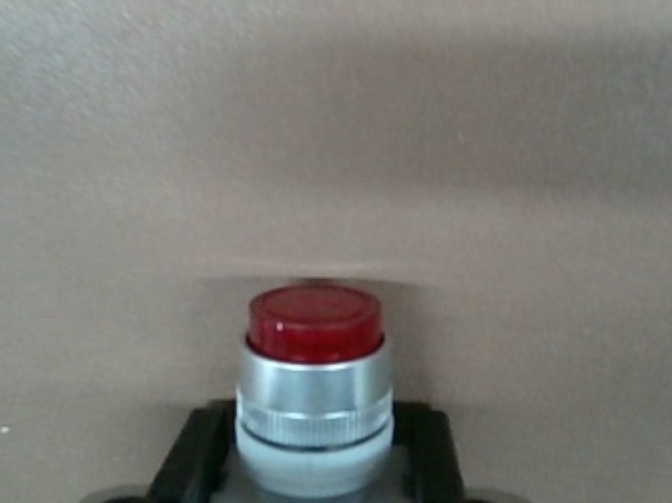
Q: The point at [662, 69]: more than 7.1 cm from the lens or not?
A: Yes
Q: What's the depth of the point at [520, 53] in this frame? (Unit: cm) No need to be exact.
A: 14 cm
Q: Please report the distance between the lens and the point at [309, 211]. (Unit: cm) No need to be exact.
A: 15 cm
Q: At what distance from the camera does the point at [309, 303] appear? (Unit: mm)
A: 141 mm
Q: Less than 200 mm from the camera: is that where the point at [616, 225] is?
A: Yes
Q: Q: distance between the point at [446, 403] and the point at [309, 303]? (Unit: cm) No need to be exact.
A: 4 cm
